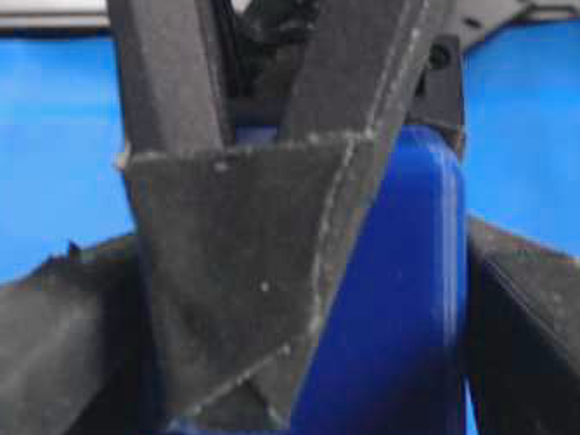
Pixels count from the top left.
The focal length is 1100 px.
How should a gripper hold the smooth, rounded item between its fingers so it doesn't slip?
Firmly but gently, from both sides
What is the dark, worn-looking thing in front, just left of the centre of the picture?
A gripper finger
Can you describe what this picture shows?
A close-up of a dark, worn gripper in front of a shiny deep-blue object, with a brighter blue surface behind them.
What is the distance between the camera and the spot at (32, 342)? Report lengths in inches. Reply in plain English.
4.2 inches from the camera.
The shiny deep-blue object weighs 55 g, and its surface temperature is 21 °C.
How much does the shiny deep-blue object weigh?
55 g
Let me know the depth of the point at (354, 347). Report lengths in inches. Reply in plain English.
Estimated at 4.9 inches.
